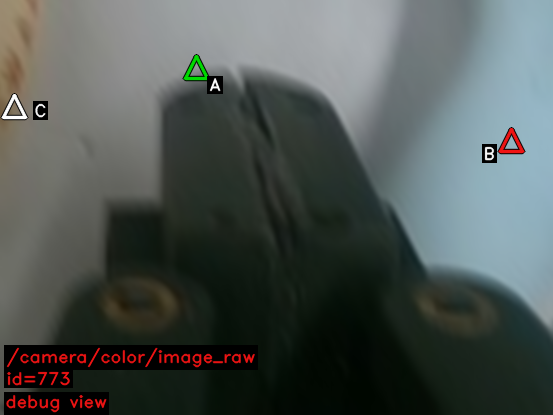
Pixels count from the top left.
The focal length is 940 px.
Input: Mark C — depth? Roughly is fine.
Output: 0.11 m.
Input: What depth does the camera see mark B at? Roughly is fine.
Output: 0.11 m.
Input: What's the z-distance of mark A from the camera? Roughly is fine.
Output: 0.13 m.
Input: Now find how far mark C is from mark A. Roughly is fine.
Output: 0.03 m.
